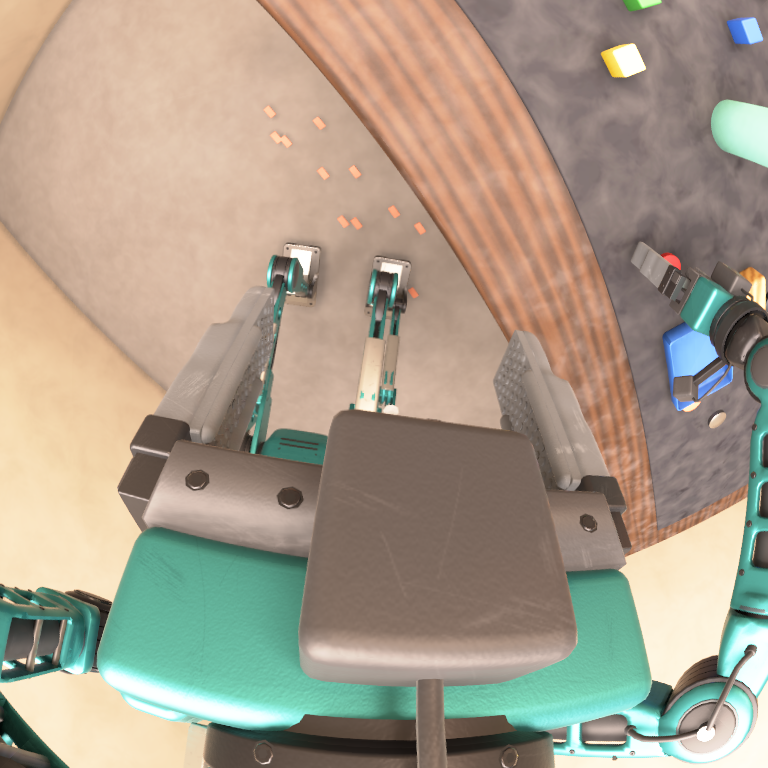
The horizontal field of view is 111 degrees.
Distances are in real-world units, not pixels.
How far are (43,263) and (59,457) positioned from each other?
79.4cm

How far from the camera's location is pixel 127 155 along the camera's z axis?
917mm

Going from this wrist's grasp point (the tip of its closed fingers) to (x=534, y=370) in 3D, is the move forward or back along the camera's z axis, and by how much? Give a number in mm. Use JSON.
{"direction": "back", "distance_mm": 25}

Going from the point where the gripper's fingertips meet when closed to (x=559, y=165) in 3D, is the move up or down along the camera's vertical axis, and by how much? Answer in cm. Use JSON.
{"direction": "up", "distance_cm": 20.9}

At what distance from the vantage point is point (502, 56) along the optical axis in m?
0.28

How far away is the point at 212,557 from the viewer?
0.06m

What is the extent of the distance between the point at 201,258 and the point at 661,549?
2150mm

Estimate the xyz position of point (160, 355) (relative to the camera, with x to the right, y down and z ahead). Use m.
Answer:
(-0.902, -0.115, 1.426)

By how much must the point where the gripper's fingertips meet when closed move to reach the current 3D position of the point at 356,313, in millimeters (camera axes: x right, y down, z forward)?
(-94, -214, 1140)

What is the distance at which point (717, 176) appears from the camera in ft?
1.03

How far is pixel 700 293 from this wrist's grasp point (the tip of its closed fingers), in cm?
33.5

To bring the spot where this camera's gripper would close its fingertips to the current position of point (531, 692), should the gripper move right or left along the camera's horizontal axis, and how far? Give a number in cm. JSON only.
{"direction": "right", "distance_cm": 2.0}

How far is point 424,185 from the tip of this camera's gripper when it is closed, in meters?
0.29

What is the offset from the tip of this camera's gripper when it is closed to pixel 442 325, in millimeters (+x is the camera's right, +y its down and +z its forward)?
(194, -178, 1160)

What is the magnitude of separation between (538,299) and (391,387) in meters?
0.63

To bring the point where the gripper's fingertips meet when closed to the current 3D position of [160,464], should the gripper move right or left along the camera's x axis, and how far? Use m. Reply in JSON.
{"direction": "left", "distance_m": 0.053}

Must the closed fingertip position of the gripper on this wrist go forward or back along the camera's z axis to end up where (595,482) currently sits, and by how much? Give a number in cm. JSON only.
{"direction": "back", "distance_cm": 6.4}

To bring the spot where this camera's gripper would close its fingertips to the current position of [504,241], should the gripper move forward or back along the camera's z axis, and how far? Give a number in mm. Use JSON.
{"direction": "forward", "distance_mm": 253}

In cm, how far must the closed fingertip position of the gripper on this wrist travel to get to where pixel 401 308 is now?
100.7

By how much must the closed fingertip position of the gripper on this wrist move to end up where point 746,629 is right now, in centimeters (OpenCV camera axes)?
(27.0, 20.4, 1.0)
